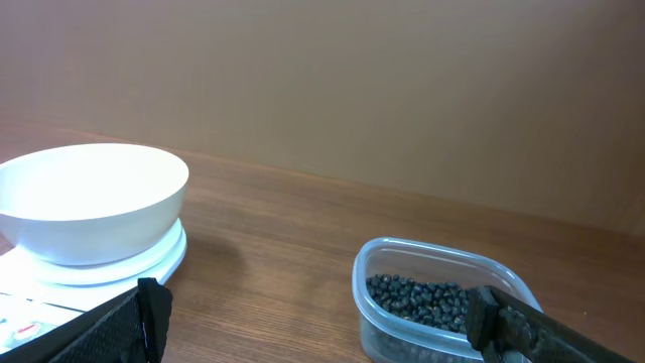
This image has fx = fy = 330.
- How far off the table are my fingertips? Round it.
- The drop is 19cm.
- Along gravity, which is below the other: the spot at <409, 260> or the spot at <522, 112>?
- It's the spot at <409, 260>.
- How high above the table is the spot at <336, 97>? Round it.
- It's 15cm up.
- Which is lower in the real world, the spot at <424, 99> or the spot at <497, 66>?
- It's the spot at <424, 99>.
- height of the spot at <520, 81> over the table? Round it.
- It's 23cm up.
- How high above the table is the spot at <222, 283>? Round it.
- Its height is 0cm.
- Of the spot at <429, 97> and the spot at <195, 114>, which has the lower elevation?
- It's the spot at <195, 114>.
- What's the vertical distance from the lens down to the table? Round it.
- The camera is at 26cm.
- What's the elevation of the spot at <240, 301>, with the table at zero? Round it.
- Its height is 0cm.
